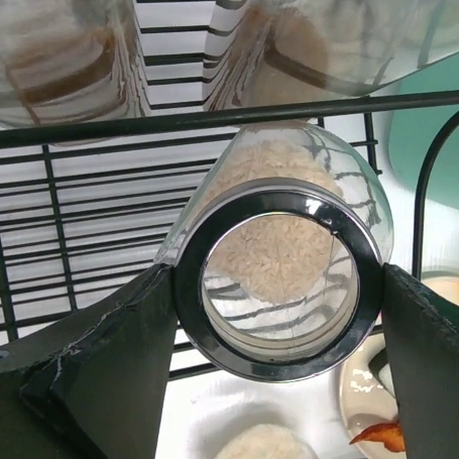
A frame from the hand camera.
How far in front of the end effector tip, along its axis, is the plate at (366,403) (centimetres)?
Approx. 5.6 cm.
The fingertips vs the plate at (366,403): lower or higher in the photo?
Higher.
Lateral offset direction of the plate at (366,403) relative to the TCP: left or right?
Right!
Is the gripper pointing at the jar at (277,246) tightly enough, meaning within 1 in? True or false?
True.
